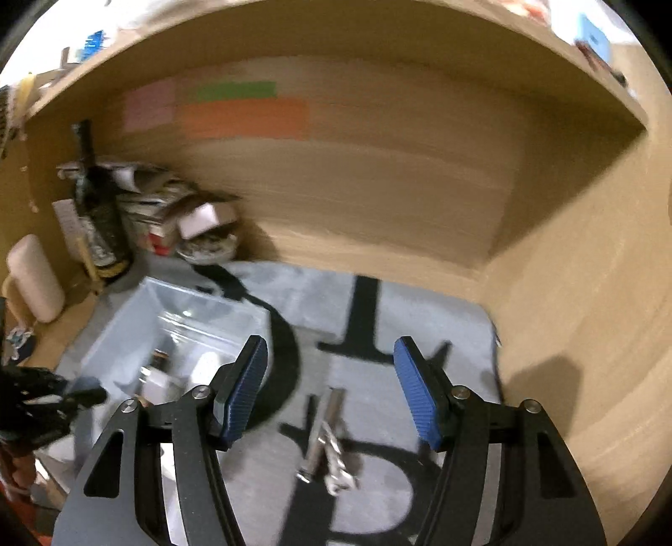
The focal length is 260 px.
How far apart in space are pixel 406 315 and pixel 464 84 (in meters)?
0.31

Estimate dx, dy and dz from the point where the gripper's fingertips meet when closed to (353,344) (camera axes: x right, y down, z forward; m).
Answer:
(0.026, 0.039, 0.163)

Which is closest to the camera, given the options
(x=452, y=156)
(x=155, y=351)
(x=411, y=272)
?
(x=155, y=351)

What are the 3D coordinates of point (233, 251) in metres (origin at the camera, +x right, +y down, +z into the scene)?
(-0.143, -0.041, 0.365)

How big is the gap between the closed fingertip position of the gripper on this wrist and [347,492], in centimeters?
14.7

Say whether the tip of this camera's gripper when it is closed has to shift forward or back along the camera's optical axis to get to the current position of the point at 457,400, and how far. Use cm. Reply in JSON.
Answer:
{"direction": "back", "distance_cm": 6.2}

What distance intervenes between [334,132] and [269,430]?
0.34m

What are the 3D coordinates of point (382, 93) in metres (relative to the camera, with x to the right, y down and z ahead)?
(0.065, -0.226, 0.251)

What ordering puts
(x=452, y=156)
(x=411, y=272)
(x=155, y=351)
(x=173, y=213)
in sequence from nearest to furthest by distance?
(x=155, y=351) → (x=452, y=156) → (x=173, y=213) → (x=411, y=272)

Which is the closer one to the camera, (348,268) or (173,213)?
(173,213)

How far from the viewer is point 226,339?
0.26 metres

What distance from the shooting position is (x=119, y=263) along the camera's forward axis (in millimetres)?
281

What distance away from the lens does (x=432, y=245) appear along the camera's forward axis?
0.36 meters

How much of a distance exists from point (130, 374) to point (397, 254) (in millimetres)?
397

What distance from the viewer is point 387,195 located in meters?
0.33

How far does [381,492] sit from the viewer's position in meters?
0.16

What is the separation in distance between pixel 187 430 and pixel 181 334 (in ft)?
0.83

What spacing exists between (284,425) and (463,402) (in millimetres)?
193

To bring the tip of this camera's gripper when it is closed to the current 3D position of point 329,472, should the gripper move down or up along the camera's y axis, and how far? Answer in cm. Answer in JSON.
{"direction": "down", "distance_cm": 13.0}

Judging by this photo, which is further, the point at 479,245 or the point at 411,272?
the point at 411,272

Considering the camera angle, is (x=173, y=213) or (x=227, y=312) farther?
(x=173, y=213)

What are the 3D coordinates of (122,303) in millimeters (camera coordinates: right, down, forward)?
(-295, 34, 279)

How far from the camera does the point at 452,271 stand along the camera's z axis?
0.38 m

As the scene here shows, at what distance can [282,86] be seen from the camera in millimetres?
262

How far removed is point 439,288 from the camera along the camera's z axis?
0.41 m

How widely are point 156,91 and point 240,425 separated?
477 mm

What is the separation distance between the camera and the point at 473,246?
13.77 inches
